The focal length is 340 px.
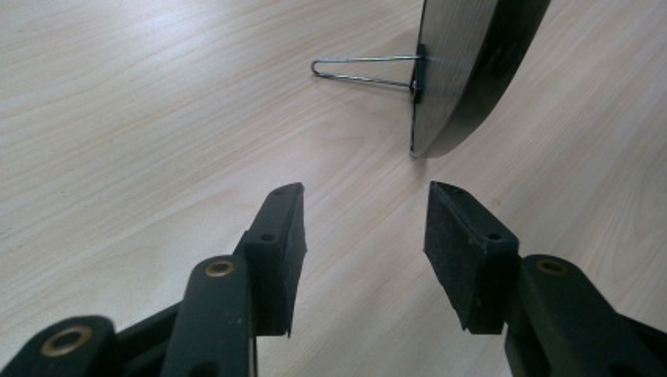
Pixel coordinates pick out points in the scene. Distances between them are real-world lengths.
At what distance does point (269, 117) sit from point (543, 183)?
18.8cm

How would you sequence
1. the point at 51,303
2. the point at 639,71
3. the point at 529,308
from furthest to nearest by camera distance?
the point at 639,71 > the point at 51,303 > the point at 529,308

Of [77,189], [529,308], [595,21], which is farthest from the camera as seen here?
[595,21]

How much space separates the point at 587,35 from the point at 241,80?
0.330 meters

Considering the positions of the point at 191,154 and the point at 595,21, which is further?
the point at 595,21

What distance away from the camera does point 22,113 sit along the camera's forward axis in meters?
0.185

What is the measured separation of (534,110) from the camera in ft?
0.854

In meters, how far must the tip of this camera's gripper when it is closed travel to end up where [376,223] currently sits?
0.083

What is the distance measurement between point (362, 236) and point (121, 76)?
6.90 inches

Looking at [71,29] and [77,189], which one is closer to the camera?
[77,189]

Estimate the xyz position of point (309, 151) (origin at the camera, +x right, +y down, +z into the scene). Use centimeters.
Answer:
(-1.4, -2.2, 20.7)

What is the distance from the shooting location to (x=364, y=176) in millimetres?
206

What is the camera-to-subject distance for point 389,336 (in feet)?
0.546

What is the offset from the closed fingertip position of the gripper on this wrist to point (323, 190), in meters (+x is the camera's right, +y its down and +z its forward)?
(-0.016, -0.005, 0.084)

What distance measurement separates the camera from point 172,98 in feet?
0.679

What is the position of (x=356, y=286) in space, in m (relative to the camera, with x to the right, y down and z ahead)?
(0.013, 0.051, 0.175)

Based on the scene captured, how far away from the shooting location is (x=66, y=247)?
6.24 inches

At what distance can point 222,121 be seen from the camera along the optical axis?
206 millimetres

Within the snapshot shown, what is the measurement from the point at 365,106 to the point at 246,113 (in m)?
0.080

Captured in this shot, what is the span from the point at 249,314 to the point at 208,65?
20.3 cm

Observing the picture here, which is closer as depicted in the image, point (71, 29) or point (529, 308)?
point (529, 308)

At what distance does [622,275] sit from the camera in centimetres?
20.7

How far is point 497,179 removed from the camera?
0.223 metres

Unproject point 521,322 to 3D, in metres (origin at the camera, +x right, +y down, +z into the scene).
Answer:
(0.037, 0.026, 0.066)

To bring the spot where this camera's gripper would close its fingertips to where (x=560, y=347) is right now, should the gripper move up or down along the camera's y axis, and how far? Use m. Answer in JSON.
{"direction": "down", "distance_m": 0.017}

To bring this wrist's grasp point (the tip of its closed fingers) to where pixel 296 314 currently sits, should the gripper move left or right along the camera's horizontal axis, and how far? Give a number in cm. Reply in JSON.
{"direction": "left", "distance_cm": 2.8}

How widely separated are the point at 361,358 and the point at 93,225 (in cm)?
14.5
